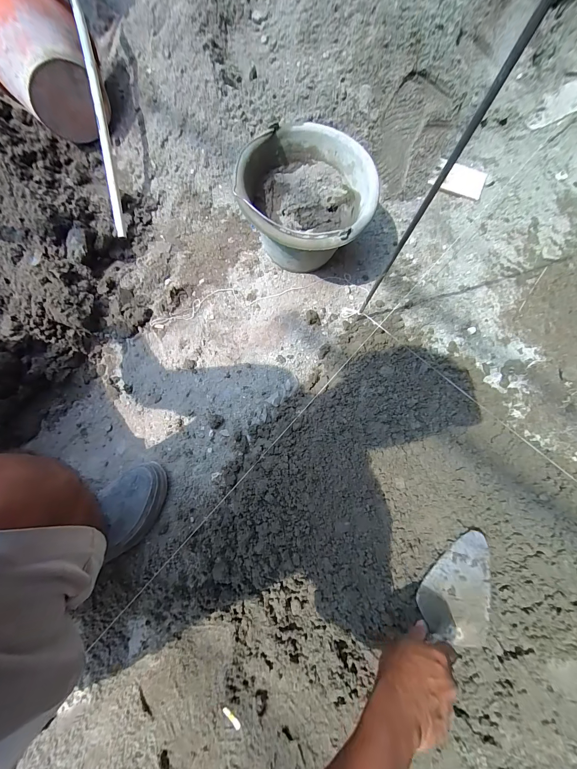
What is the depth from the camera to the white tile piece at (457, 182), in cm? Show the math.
Edge pixels: (433, 171), (483, 188)
True size parallel to the image plane ≈ 13.6 cm
Size in pixels = √((483 - 433)² + (188 - 171)²) = 53 px
Focal length ≈ 280 px
Distance from the camera = focal length · true size / size in pixels = 280 · 13.6 / 53 = 71.8 cm
